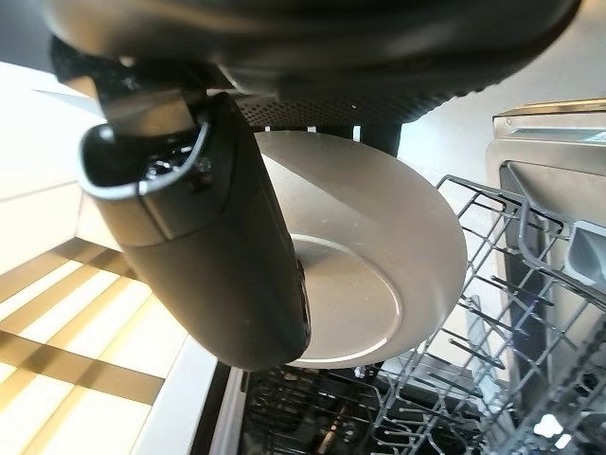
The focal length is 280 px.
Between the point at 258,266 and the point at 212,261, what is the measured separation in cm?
1.2

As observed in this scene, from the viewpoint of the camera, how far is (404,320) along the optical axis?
13.2 centimetres

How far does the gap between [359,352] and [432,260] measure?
5.8cm

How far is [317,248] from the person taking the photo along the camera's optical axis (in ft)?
0.354

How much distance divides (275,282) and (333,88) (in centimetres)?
4.6

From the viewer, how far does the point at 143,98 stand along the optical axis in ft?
0.157

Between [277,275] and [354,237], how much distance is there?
45 millimetres

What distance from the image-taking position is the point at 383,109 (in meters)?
0.081

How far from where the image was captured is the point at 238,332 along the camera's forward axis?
0.075 metres

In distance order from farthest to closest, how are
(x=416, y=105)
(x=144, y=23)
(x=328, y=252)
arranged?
(x=328, y=252)
(x=416, y=105)
(x=144, y=23)

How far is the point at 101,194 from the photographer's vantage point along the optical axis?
5.0cm

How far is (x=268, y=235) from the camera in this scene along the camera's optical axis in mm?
68

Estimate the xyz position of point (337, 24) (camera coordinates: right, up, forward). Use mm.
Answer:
(5, 32, 43)

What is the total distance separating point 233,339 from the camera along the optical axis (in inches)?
3.03

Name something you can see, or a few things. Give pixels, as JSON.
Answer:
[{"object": "black wire dishwasher rack", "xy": [491, 379]}]

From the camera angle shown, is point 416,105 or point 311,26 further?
point 416,105

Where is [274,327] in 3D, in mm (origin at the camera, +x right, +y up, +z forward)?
(-8, -25, 80)

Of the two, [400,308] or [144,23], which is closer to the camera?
[144,23]
